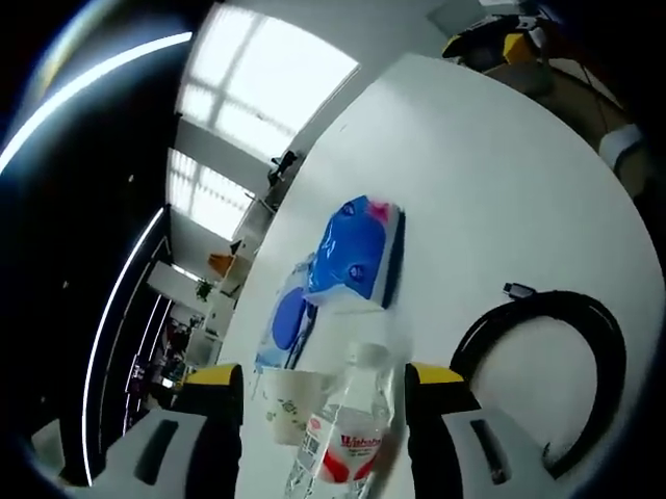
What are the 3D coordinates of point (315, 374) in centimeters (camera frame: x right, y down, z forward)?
(-1.4, 11.3, 20.4)

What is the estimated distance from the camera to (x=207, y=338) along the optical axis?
103.49 inches

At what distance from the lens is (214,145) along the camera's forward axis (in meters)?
2.849

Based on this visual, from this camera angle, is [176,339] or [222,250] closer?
[176,339]

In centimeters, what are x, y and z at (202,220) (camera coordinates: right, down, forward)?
(-300.0, -101.3, 450.9)

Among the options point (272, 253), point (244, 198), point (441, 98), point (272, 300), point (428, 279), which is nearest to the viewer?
point (428, 279)

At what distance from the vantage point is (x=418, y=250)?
8.65 inches

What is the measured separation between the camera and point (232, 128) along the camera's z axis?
8.482 feet

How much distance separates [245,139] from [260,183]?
85.9 cm

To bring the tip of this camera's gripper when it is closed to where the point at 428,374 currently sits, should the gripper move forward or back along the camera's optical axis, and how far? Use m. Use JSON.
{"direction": "back", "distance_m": 0.038}

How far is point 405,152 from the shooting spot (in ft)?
1.117

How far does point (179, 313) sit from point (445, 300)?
5870mm

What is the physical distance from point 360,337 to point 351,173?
0.424 meters

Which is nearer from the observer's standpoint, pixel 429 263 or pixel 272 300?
pixel 429 263

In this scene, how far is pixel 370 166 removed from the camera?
43.7 cm

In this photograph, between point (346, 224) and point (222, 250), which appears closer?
point (346, 224)

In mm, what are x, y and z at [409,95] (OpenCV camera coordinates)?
(233, -492, 469)

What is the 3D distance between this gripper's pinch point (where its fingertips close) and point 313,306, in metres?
0.215

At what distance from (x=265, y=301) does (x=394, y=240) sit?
1.447ft

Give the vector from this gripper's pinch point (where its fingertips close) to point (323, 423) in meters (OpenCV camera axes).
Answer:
(-0.002, 0.066, 0.006)

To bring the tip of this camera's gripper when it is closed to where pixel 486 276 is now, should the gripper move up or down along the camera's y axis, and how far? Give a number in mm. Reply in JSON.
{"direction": "up", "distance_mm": 41}

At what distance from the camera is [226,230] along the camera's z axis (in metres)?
4.632

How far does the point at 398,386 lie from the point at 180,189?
519.2cm

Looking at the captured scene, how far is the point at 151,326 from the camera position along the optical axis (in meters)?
3.868

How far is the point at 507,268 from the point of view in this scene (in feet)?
0.418

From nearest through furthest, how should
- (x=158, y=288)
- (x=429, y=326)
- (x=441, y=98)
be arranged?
1. (x=429, y=326)
2. (x=441, y=98)
3. (x=158, y=288)

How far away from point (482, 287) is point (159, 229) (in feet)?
19.755
